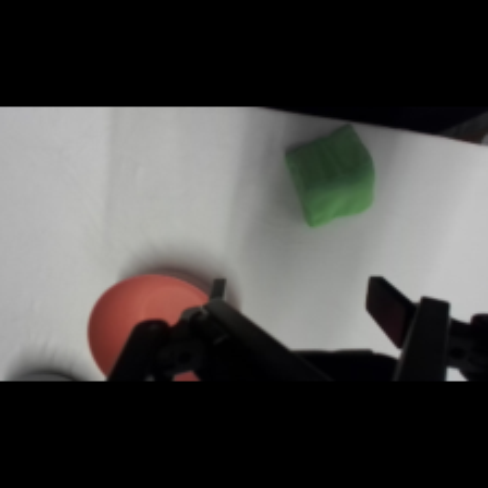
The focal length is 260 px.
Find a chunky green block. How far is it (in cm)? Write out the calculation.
Pixel: (332, 177)
Edge pixels: (322, 139), (347, 214)
Span in the image = √((347 − 322)² + (214 − 139)²) = 79 px
True span ≈ 8.8 cm
Depth = focal length × true span / span in the image = 260 × 8.8 / 79 = 29.0 cm
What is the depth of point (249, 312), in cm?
36.2
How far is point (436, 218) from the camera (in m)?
0.319
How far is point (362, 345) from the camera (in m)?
0.364
